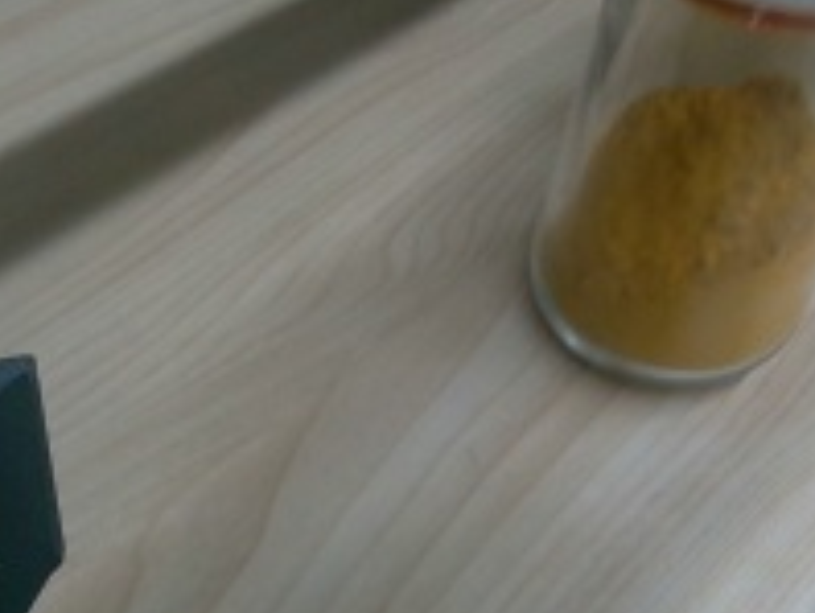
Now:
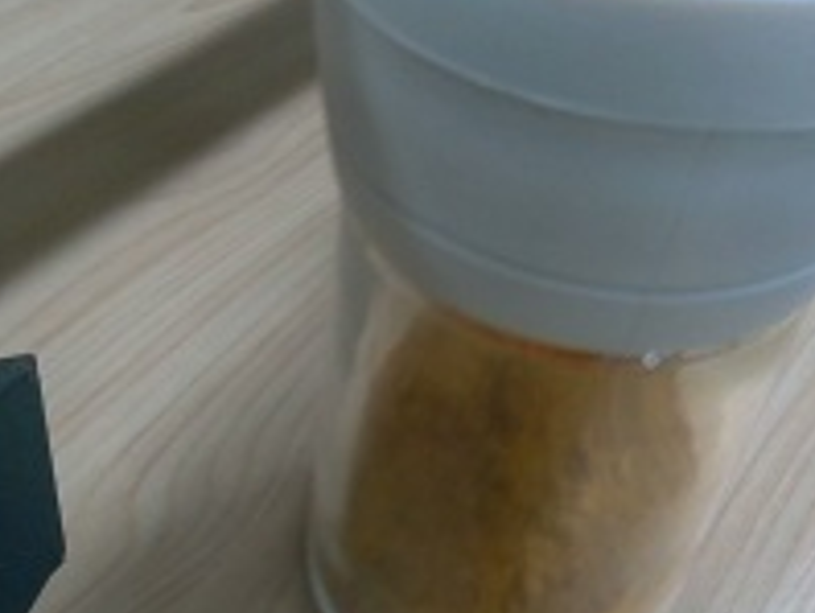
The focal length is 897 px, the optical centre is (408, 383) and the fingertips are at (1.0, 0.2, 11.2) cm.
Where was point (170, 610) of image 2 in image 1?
[422, 316]
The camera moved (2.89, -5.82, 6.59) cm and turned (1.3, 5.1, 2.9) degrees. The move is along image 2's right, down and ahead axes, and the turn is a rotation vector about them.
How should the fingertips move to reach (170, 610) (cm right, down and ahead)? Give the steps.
Match in image 1: (422, 316)
Lens distortion: small
With the camera's turn undone = (422, 316) rotated by (-1.3, -5.1, -2.9) degrees = (339, 338)
Shift in y = 338 - 610 = -272 px
Pixels from centre = 338 - 383 = -45 px
Depth = (focal length * move down - pixels from centre * move ahead) / shift = (897 * (-5.82) - (-45) * 6.59) / (-272) = (-5220.54 - (-296.55)) / (-272) = -4923.99 / (-272) = 18.1 cm
Right of the camera = (x - centre x) * depth / focal length = (170 - 408) * 18.1 / 897 = -4.8 cm
Down from the camera = (y - centre y) * depth / focal length = (610 - 383) * 18.1 / 897 = 4.6 cm
Offset = (right, down, depth) - fingertips = (-4.8, 4.6, 18.1) - (1.0, 0.2, 11.2) = (-5.8, 4.4, 6.9) cm
Would closing now pinch that exact spot? no
